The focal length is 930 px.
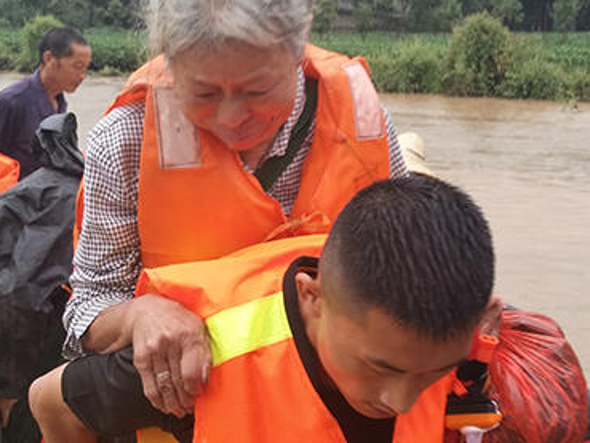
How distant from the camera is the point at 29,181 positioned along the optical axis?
272 cm

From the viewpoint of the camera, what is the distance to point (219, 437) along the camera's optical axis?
1.47 meters

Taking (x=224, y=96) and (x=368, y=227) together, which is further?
(x=224, y=96)

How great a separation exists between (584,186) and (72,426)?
11104 mm

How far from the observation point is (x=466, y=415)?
1503 millimetres

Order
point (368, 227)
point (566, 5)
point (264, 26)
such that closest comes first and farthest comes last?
1. point (368, 227)
2. point (264, 26)
3. point (566, 5)

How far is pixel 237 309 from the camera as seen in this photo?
4.96 feet

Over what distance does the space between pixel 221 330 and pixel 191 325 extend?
5 centimetres

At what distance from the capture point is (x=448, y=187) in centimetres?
139

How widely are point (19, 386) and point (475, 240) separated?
1631 mm

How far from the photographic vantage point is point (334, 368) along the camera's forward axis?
141 centimetres

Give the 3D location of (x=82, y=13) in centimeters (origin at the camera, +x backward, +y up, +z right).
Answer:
(-5046, 1119, -1145)

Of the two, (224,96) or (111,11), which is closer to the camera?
(224,96)

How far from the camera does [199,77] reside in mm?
1662

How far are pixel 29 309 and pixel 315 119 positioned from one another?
0.99m

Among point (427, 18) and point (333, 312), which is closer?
point (333, 312)

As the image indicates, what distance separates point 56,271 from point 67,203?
27 cm

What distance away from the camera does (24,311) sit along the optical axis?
2414 millimetres

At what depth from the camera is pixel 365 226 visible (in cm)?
132

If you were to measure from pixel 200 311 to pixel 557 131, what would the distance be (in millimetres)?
17154

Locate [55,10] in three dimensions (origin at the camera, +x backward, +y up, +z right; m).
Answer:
(-52.24, 11.76, -13.37)

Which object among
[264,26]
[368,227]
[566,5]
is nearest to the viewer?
[368,227]

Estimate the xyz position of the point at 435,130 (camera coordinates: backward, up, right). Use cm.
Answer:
(-1793, 176, 271)
